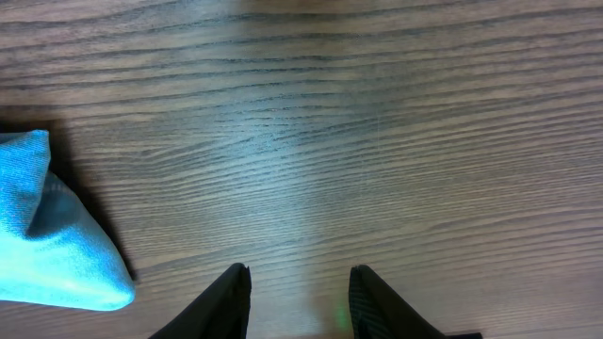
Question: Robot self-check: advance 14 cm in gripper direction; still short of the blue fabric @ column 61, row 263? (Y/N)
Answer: N

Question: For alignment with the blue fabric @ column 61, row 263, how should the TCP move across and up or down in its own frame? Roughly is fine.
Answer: 14 cm left; 5 cm down

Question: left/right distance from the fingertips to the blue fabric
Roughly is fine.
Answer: 14 cm left

